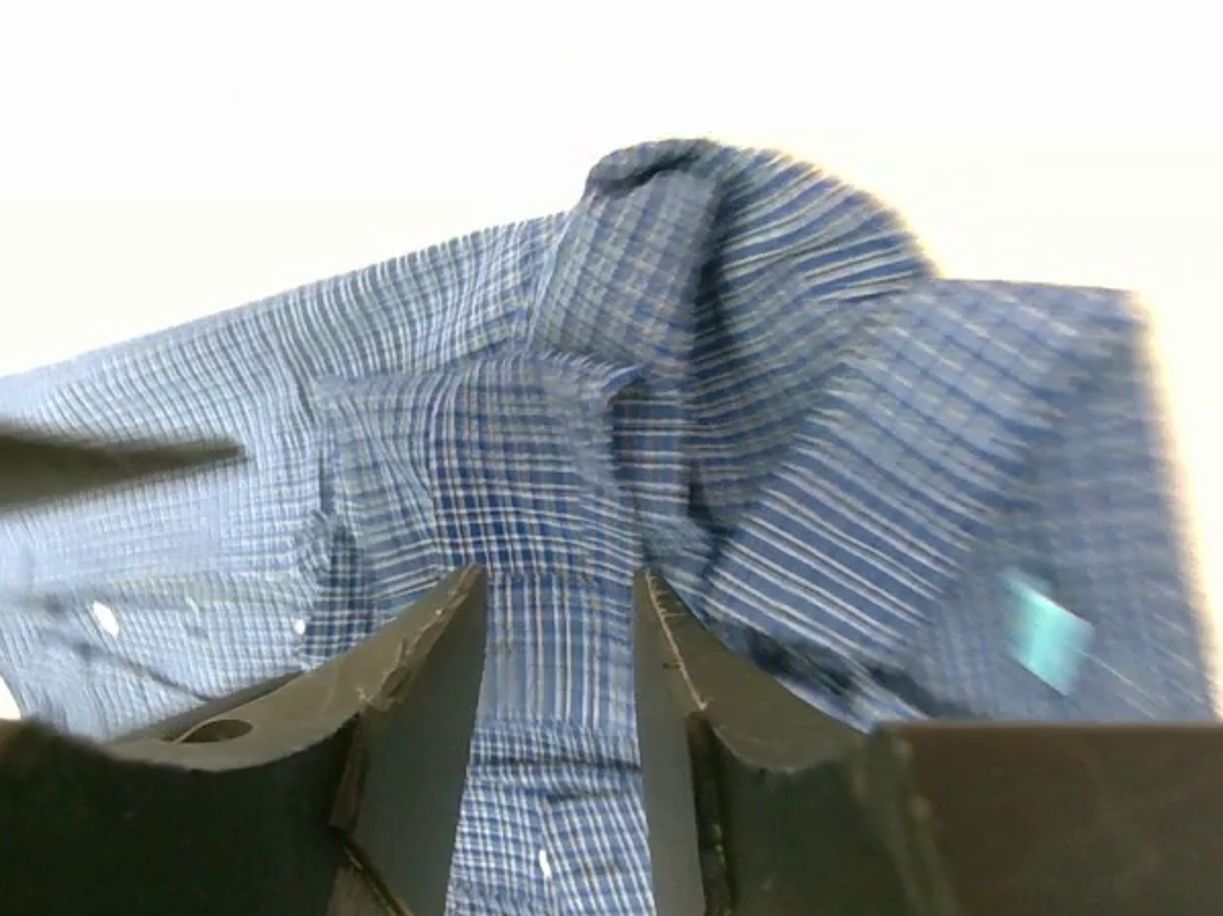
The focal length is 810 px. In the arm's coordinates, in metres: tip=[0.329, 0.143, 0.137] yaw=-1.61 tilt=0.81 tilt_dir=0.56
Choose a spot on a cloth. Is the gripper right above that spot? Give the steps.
Cloth: at (733, 369)
Spot straight below the gripper: (754, 480)
Offset right in the picture ~ -0.009 m
Offset up in the picture ~ 0.032 m
Picture right, in the arm's axes = (cos(yaw), sin(yaw)) = (cos(-1.61), sin(-1.61)) = (-0.039, -0.999)
Picture up, in the arm's axes = (-sin(yaw), cos(yaw)) = (0.999, -0.039)
Move = offset right * picture right + offset up * picture up = -0.009 * (-0.039, -0.999) + 0.032 * (0.999, -0.039) = (0.032, 0.008) m
Goal = tip + move = (0.329, 0.143) + (0.032, 0.008) = (0.361, 0.151) m
Length of the move = sqrt(0.032**2 + 0.008**2) = 0.033 m
Lined up (within 0.02 m)? 0.033 >= 0.02, so no
